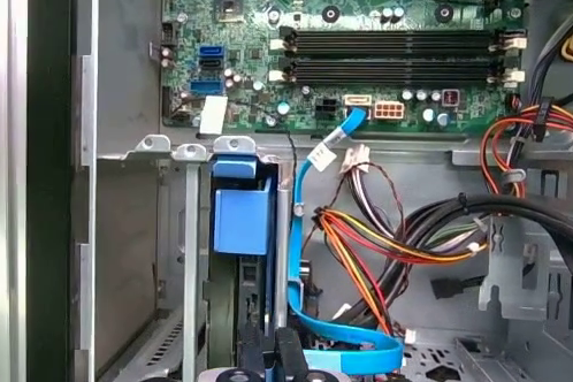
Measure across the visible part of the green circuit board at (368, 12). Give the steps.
Physical span ~ 24.8 cm
Endpoints: (162, 12), (525, 12)
Apparent span = 525 - 162 = 363 px
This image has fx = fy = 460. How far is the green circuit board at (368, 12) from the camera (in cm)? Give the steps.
Distance = focal length * physical span / apparent span = 460 * 24.8 / 363 = 31.4 cm
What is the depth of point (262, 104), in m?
0.326
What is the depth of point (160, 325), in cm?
30.4
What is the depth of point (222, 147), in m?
0.186
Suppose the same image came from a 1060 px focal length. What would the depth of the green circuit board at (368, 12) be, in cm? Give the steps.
Distance = focal length * physical span / apparent span = 1060 * 24.8 / 363 = 72.4 cm
